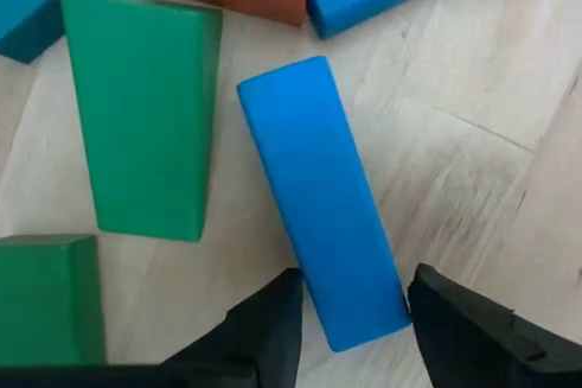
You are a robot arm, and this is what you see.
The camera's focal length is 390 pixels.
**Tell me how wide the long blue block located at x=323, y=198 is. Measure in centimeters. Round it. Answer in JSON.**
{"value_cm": 2}

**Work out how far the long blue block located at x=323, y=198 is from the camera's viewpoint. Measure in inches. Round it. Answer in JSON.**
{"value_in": 4}

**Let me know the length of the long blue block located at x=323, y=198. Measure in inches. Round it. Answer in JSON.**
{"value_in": 3}

